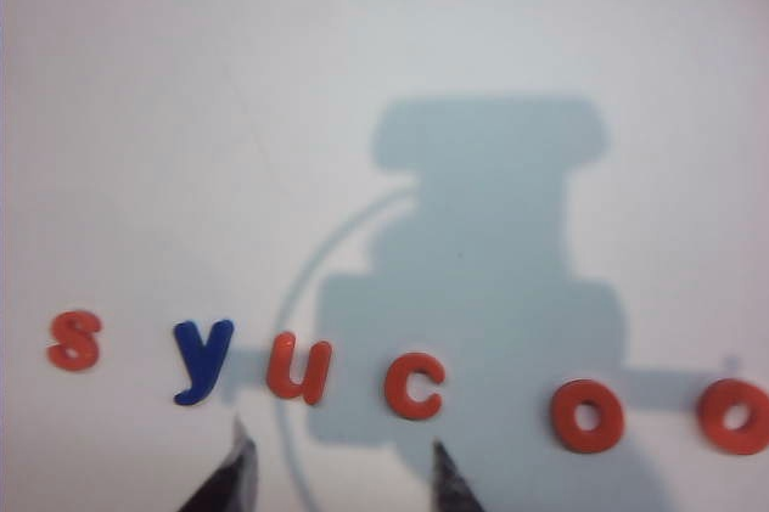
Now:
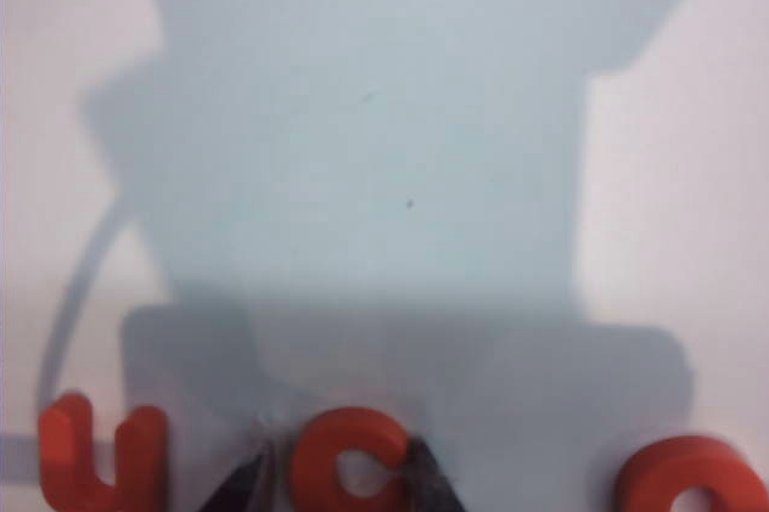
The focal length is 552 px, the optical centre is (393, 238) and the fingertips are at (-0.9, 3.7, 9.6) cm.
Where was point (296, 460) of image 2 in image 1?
[390, 374]
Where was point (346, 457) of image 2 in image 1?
[413, 377]
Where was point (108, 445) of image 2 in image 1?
[301, 361]
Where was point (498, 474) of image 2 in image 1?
[487, 396]
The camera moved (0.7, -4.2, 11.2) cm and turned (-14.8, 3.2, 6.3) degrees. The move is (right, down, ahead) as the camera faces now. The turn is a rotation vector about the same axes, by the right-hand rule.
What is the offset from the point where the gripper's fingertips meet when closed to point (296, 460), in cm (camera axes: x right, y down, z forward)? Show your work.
Same point in image 1: (390, 374)
Lens distortion: small
Corrected for the turn = (390, 374) rotated by (14.8, -3.2, -6.3) degrees = (366, 230)
Disparity in y = 230 - 460 = -230 px
Pixels from centre = 230 - 238 = -8 px
Depth = (focal length × move down - pixels from centre × move ahead) / disparity = (552 × (-4.2) - (-8) × 11.2) / (-230) = (-2318.4 - (-89.6)) / (-230) = -2228.8 / (-230) = 9.7 cm
Right of the camera = (x - centre x) × depth / focal length = (296 - 393) × 9.7 / 552 = -1.7 cm
Down from the camera = (y - centre y) × depth / focal length = (460 - 238) × 9.7 / 552 = 3.9 cm
Offset = (right, down, depth) - fingertips = (-1.7, 3.9, 9.7) - (-0.9, 3.7, 9.6) = (-0.8, 0.2, 0.1) cm
Between the fingers? yes
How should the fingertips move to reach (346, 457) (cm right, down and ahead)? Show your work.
Same point in image 1: (413, 377)
Lens distortion: small
Corrected for the turn = (413, 377) rotated by (14.8, -3.2, -6.3) degrees = (389, 231)
Disparity in y = 231 - 457 = -226 px
Pixels from centre = 231 - 238 = -7 px
Depth = (focal length × move down - pixels from centre × move ahead) / disparity = (552 × (-4.2) - (-7) × 11.2) / (-226) = (-2318.4 - (-78.4)) / (-226) = -2240 / (-226) = 9.9 cm
Right of the camera = (x - centre x) × depth / focal length = (346 - 393) × 9.9 / 552 = -0.8 cm
Down from the camera = (y - centre y) × depth / focal length = (457 - 238) × 9.9 / 552 = 3.9 cm
Offset = (right, down, depth) - fingertips = (-0.8, 3.9, 9.9) - (-0.9, 3.7, 9.6) = (0.1, 0.2, 0.3) cm
Between the fingers? yes
